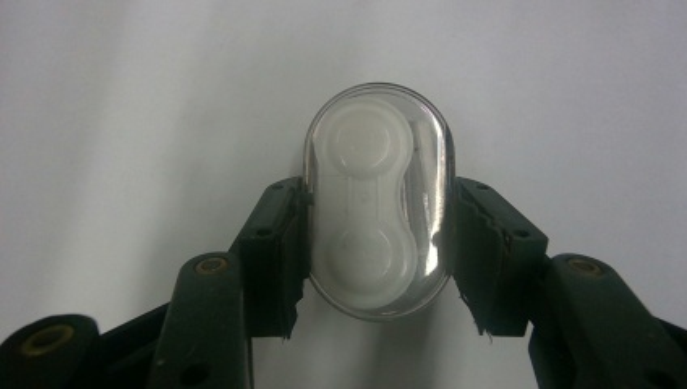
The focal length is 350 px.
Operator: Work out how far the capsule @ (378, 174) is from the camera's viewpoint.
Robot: Estimated at 80 millimetres.
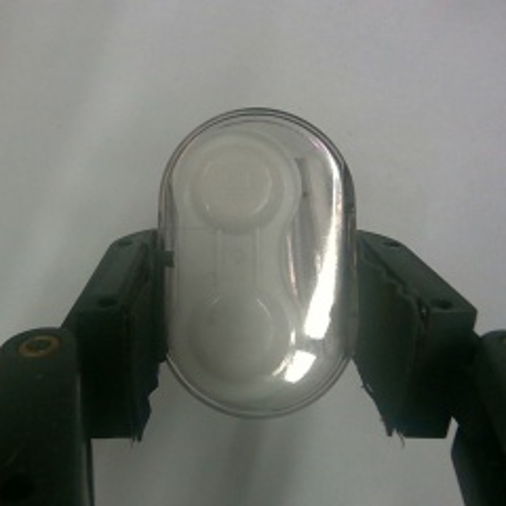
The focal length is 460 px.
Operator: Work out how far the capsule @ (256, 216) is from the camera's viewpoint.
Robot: Estimated at 80 millimetres.
